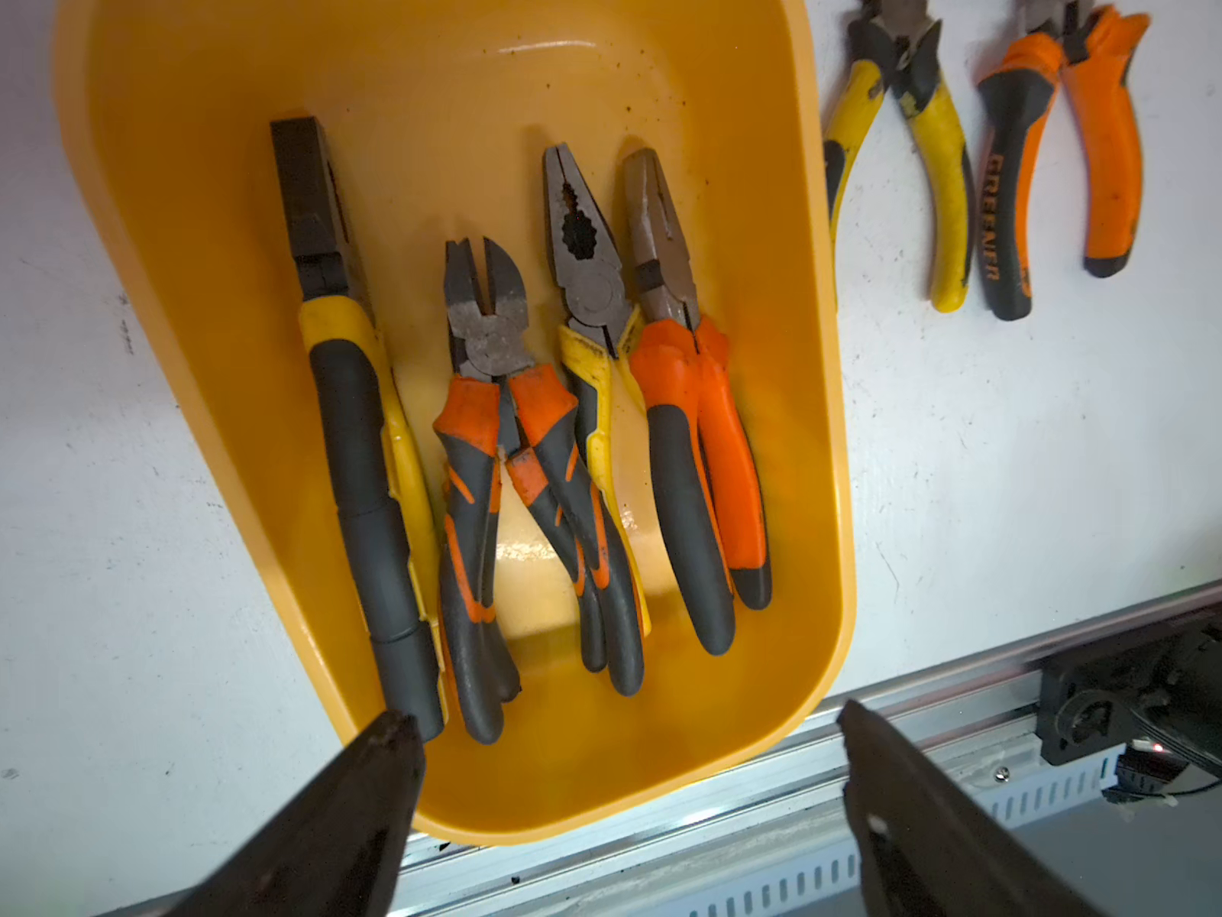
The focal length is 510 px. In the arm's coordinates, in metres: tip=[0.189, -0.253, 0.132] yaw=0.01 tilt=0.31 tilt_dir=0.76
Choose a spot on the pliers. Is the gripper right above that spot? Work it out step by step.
Pliers: at (1067, 49)
Where the gripper would land: (560, 523)
Offset right in the picture ≈ 0.194 m
Offset up in the picture ≈ 0.160 m
Picture right, in the arm's axes = (cos(yaw), sin(yaw)) = (cos(0.01), sin(0.01)) = (1.000, 0.010)
Picture up, in the arm's axes = (-sin(yaw), cos(yaw)) = (-0.010, 1.000)
Move = offset right × picture right + offset up × picture up = 0.194 × (1.000, 0.010) + 0.160 × (-0.010, 1.000) = (0.192, 0.162) m
New position = tip + move = (0.189, -0.253) + (0.192, 0.162) = (0.381, -0.091) m
Distance to move = √(0.192² + 0.162²) = 0.251 m
Lined up (within 0.02 m)? 0.251 ≥ 0.02, so no
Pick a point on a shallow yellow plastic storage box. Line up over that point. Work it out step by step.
Shallow yellow plastic storage box: at (446, 90)
Where the gripper would land: (560, 523)
Offset right in the picture ≈ -0.030 m
Offset up in the picture ≈ 0.135 m
Picture right, in the arm's axes = (cos(yaw), sin(yaw)) = (cos(0.01), sin(0.01)) = (1.000, 0.010)
Picture up, in the arm's axes = (-sin(yaw), cos(yaw)) = (-0.010, 1.000)
Move = offset right × picture right + offset up × picture up = -0.030 × (1.000, 0.010) + 0.135 × (-0.010, 1.000) = (-0.031, 0.135) m
New position = tip + move = (0.189, -0.253) + (-0.031, 0.135) = (0.158, -0.118) m
Distance to move = √((-0.031)² + 0.135²) = 0.139 m
Lined up already (within 0.02 m)? 0.139 ≥ 0.02, so no
